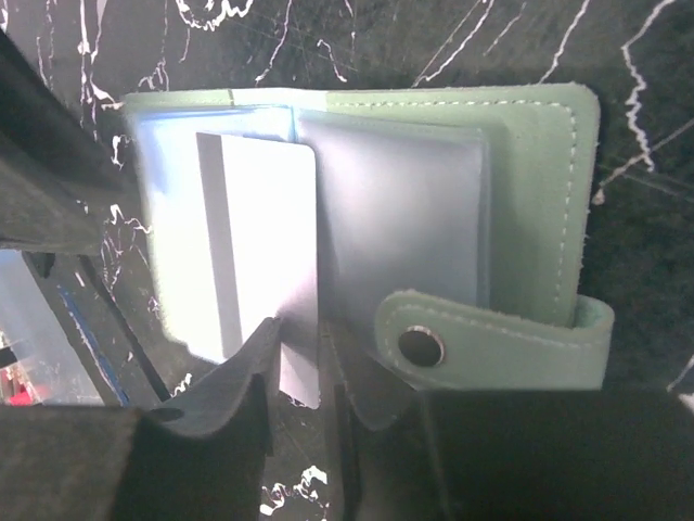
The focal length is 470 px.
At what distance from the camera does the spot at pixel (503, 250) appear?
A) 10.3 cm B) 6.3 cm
A
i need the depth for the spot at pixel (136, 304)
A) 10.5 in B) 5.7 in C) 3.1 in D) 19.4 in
A
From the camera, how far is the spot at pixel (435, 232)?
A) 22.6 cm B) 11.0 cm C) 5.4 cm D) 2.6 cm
B
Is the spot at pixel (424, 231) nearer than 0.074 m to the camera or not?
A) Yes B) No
B
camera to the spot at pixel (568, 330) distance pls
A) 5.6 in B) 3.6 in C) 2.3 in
B
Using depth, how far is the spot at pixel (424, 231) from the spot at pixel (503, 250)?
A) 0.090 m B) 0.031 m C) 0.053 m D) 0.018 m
D
